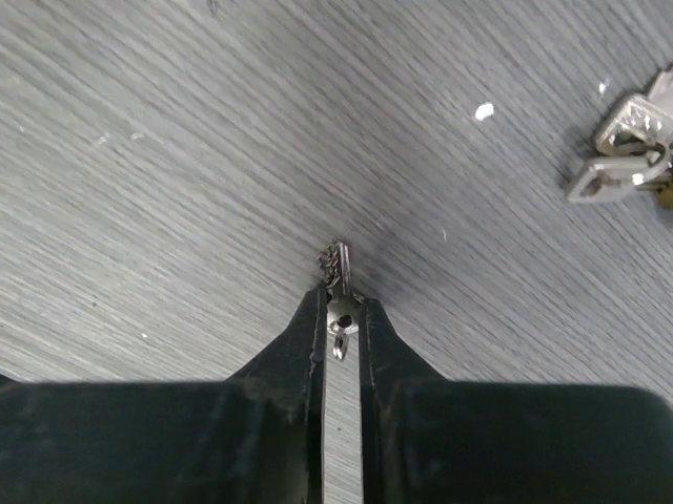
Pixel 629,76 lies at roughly 4.3 inches from the camera.
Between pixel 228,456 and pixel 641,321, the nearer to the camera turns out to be pixel 228,456.
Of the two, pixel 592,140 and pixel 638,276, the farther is pixel 638,276.
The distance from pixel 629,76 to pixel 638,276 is 2.6 inches.
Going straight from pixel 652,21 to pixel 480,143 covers 1.8 inches.
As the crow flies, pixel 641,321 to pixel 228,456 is 6.5 inches.
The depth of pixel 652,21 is 4.0 inches.
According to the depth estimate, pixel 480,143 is 4.7 inches from the camera.
